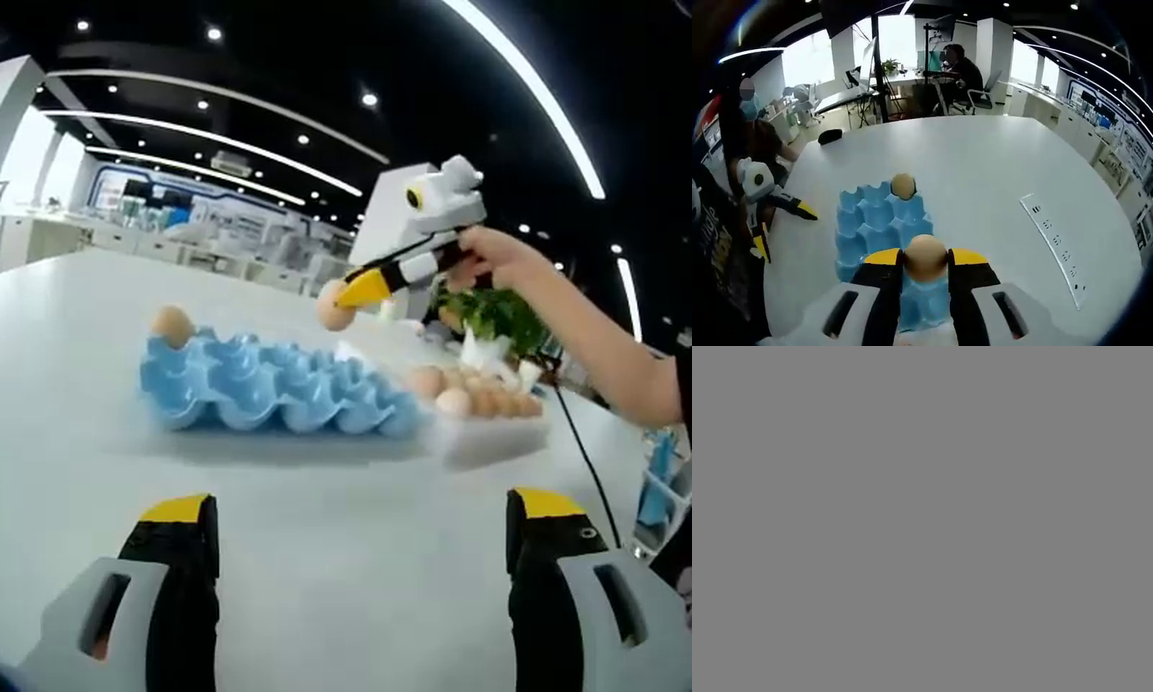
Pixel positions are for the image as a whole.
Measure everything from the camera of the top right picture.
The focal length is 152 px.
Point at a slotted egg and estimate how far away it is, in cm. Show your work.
Location: (903, 186)
Edge pixels: (903, 173), (903, 200)
Size in the image = 200 - 173 = 27 px
Real size ≈ 4.4 cm
Distance from the camera = focal length · real size / size in the image = 152 · 4.4 / 27 = 24.8 cm
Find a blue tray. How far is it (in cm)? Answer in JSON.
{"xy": [880, 223], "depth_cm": 20.9}
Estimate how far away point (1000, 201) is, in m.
0.274
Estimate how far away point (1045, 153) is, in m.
0.411
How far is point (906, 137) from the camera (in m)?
0.452
